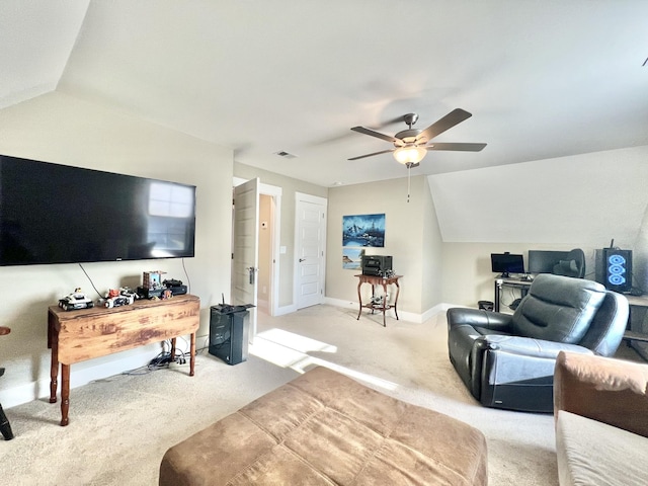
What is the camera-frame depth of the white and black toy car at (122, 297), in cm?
216.2
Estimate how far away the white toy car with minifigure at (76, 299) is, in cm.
199.8
